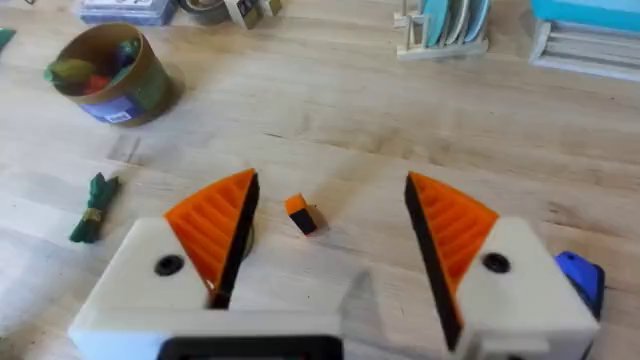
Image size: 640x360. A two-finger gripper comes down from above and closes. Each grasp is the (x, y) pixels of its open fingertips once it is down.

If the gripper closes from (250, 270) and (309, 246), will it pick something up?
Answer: No

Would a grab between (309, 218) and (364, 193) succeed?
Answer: No

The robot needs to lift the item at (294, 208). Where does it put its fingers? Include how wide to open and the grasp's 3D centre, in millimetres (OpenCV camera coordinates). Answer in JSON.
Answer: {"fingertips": [[283, 220], [318, 207]], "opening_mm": 42, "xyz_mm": [-26, 44, 409]}

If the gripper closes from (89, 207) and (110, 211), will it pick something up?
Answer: Yes

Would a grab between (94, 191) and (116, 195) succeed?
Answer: Yes

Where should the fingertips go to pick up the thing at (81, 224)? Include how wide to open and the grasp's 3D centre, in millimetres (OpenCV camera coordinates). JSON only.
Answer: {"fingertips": [[85, 195], [114, 224]], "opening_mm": 75, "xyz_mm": [-315, 49, 513]}

